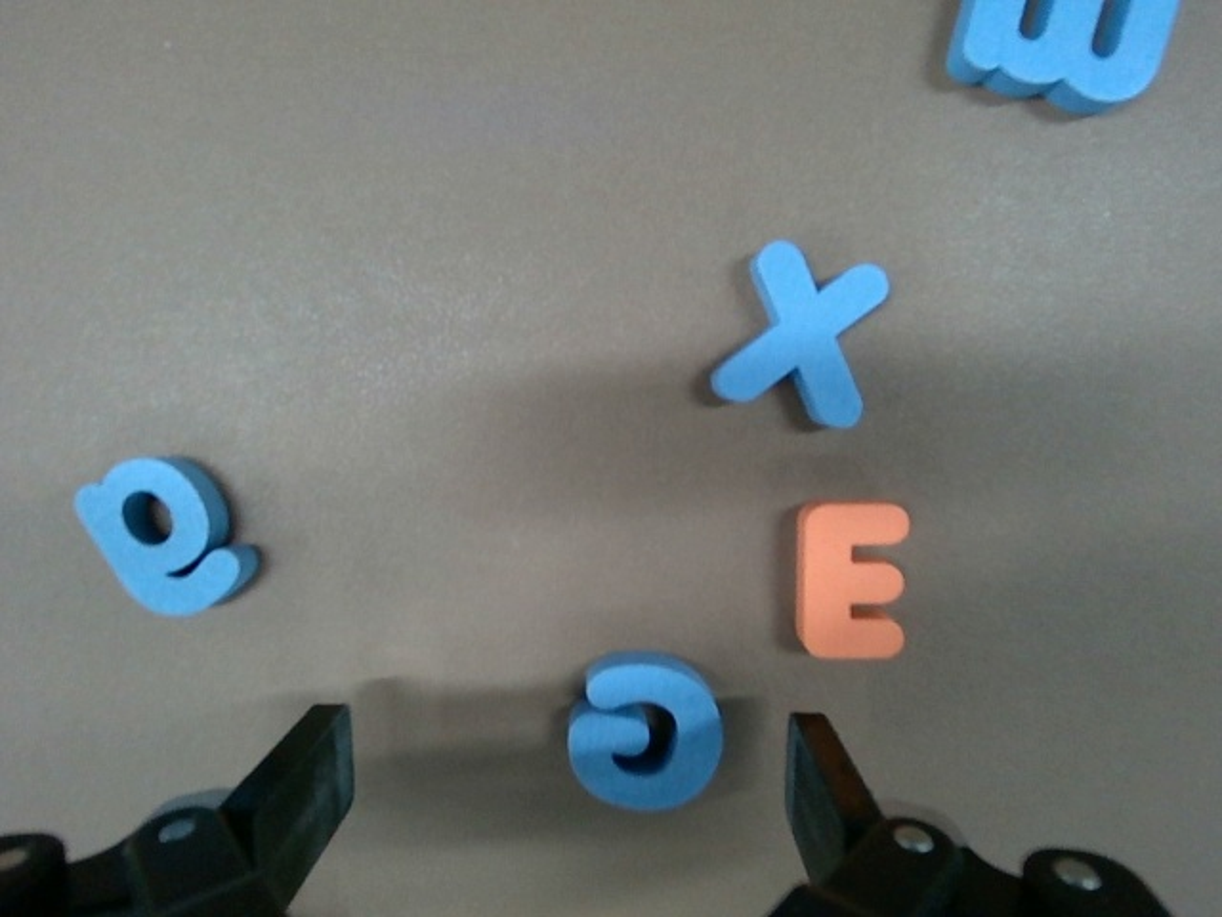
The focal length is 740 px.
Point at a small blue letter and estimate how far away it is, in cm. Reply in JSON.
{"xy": [642, 765], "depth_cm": 15.7}
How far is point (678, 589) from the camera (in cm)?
15.6
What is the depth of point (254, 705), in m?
0.16
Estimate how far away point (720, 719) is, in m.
0.15
